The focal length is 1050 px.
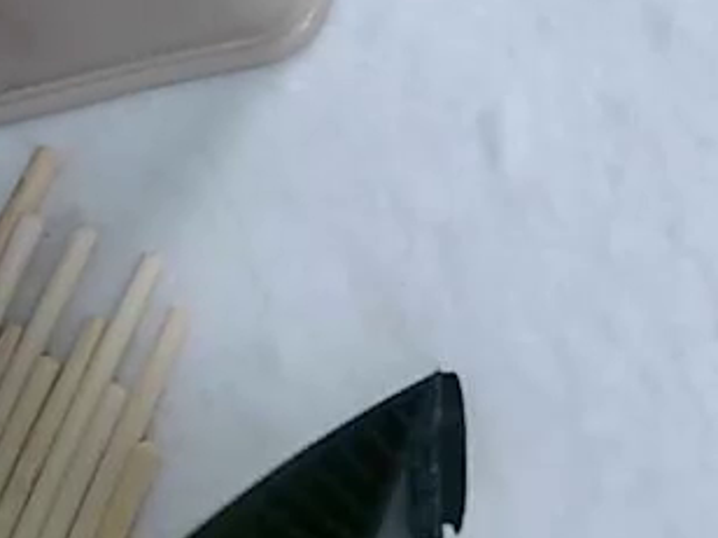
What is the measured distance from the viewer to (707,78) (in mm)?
219

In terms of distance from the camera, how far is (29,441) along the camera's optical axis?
0.24 metres

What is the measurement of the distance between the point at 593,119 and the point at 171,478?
0.390ft

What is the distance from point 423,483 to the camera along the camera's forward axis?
123mm

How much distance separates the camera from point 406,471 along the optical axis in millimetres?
119

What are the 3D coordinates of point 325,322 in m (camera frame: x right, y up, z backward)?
(-0.007, -0.012, -0.231)

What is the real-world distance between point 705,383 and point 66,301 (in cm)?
14.1

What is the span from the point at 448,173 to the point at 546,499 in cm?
7.3

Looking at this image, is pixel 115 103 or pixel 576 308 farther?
pixel 115 103

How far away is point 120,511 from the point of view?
23.4 centimetres

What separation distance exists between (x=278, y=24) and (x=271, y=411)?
85 mm

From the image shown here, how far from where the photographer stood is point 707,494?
202mm

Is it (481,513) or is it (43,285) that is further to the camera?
(43,285)

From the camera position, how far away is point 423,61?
0.24m

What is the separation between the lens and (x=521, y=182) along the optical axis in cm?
22.6

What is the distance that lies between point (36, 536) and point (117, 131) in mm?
91

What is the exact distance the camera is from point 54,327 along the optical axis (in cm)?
24.8

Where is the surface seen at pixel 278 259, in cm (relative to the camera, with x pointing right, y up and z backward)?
(-1.7, 0.2, -23.7)

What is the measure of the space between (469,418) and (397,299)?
30 millimetres

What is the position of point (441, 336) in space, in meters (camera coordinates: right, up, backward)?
(0.017, -0.014, -0.224)
